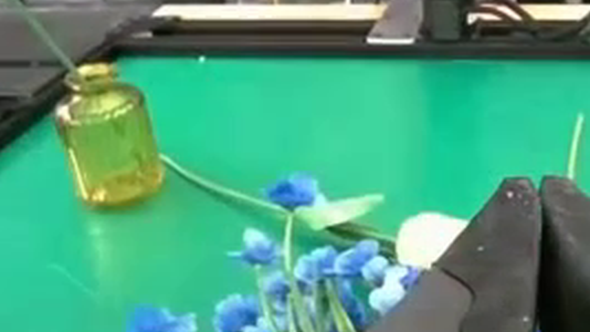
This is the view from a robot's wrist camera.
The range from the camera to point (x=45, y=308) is 50.4 centimeters.
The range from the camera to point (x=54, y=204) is 60.9 centimeters.
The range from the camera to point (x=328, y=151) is 61.5 centimeters.
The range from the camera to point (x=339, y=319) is 38.7 centimeters.
